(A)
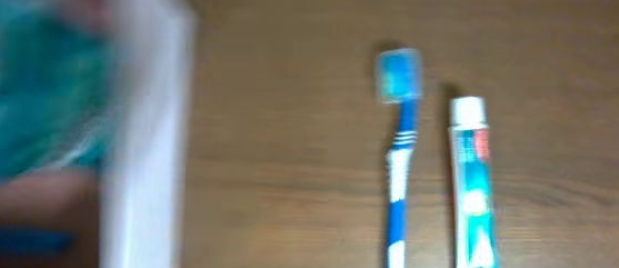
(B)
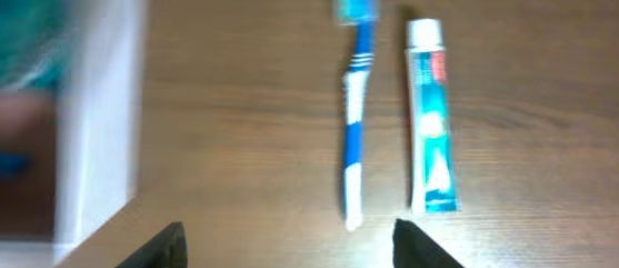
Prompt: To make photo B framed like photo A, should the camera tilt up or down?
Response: up

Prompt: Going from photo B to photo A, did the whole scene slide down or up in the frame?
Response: down

